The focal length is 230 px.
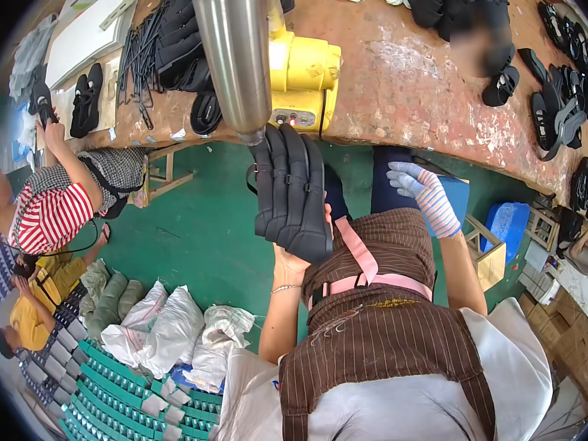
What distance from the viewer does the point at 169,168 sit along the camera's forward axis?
1036mm

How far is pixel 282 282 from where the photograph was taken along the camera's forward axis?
15.94 inches

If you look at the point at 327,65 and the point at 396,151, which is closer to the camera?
the point at 327,65

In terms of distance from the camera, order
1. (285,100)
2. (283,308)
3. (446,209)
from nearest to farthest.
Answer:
(446,209) < (283,308) < (285,100)

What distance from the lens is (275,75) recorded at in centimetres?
32.0

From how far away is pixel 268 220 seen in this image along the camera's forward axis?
33.5cm

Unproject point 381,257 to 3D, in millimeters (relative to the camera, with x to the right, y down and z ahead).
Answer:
(170, 72, 416)

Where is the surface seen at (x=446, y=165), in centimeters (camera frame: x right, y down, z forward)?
(95.2, -35.3, 115.3)

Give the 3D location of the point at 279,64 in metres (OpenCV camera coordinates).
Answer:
(-0.028, -0.253, 0.302)

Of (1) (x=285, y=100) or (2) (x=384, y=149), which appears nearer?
(1) (x=285, y=100)

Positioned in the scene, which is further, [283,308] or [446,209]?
[283,308]

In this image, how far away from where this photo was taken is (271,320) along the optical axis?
38.2cm

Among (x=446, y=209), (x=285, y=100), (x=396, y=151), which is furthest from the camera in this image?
(x=396, y=151)

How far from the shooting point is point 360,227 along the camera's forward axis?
541mm

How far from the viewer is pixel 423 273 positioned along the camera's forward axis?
39.6 cm

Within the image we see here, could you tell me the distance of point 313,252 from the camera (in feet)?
1.154

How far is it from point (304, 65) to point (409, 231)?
423 mm

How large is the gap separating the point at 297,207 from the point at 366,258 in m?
0.171

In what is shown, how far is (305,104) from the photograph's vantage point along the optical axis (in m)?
0.445

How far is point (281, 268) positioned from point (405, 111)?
0.494m

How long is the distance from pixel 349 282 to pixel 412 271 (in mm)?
131

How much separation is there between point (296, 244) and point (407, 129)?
0.438 meters

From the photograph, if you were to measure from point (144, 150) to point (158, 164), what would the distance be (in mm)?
681
